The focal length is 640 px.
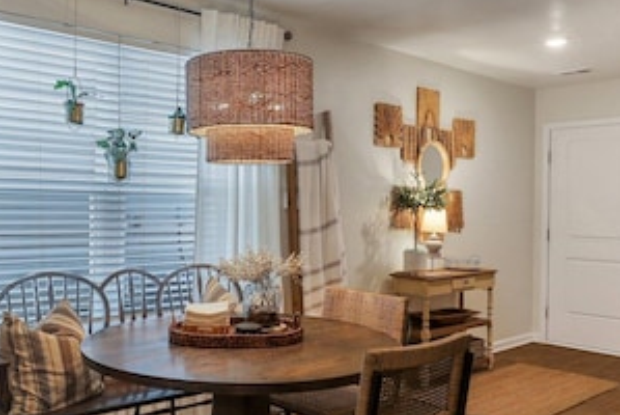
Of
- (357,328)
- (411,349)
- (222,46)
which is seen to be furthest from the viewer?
(222,46)

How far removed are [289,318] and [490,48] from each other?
3.13 meters

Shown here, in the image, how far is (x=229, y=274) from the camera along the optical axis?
2519mm

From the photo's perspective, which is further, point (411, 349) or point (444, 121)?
point (444, 121)

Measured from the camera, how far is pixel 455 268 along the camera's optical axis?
5188 mm

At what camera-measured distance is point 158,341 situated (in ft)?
7.97

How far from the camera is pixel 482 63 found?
5.47 m

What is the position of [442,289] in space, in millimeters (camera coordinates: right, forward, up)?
(950, 4791, -598)

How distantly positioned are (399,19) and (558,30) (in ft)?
3.61

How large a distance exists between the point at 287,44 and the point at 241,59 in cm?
176

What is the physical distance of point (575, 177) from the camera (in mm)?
6237

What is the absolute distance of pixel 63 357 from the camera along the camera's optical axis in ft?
8.14

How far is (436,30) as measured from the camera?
446 cm

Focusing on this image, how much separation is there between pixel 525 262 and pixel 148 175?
4190mm

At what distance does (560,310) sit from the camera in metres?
6.31

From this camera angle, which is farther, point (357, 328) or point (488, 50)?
point (488, 50)

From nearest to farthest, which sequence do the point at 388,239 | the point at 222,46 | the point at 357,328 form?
the point at 357,328
the point at 222,46
the point at 388,239

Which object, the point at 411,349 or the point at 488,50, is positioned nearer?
the point at 411,349

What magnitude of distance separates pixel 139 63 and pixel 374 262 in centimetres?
235

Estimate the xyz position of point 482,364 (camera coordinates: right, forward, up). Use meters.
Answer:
(1.33, 5.20, -1.23)

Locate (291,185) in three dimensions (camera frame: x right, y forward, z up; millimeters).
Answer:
(-130, 4017, 137)

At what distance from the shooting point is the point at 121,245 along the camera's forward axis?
11.1ft

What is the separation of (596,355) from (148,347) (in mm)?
4829
